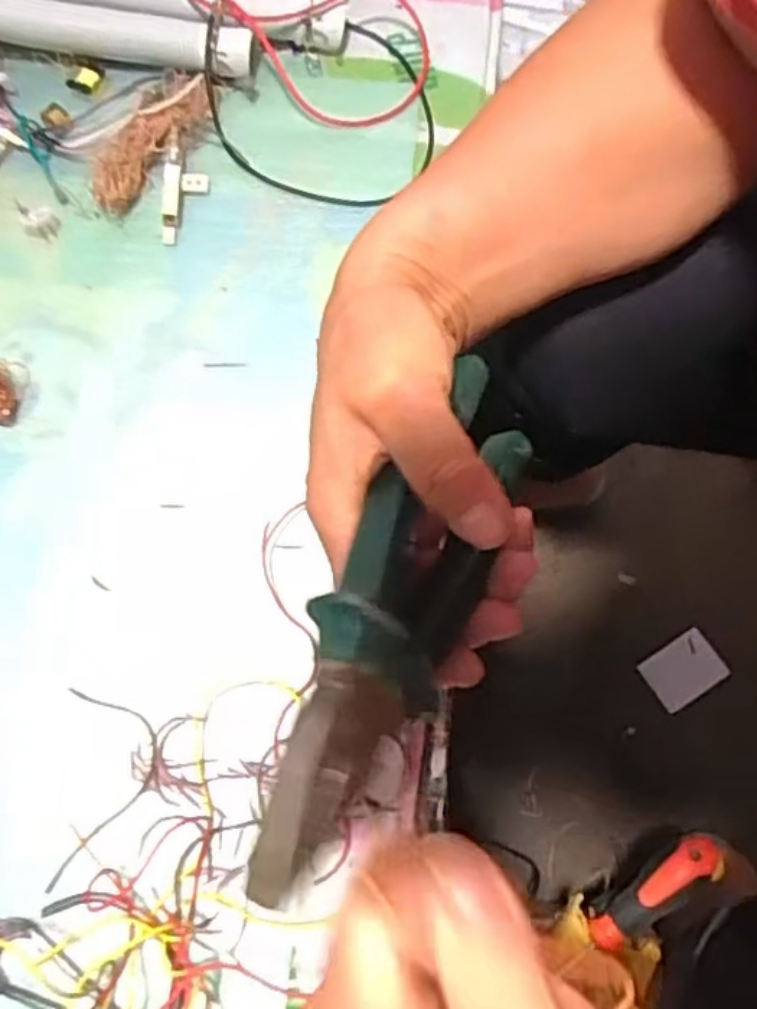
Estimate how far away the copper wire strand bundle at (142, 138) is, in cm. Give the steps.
Edges: (205, 83), (93, 197)
Actual span ≈ 11.1 cm
Apparent span = √((205 - 93)² + (197 - 83)²) = 160 px
Focal length ≈ 810 px
Distance = focal length × actual span / apparent span = 810 × 11.1 / 160 = 56.2 cm
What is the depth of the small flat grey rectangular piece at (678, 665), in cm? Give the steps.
Edges: (653, 695), (716, 650)
Actual span ≈ 7.1 cm
Apparent span = √((716 - 653)² + (695 - 650)²) = 77 px
Distance = focal length × actual span / apparent span = 810 × 7.1 / 77 = 74.7 cm
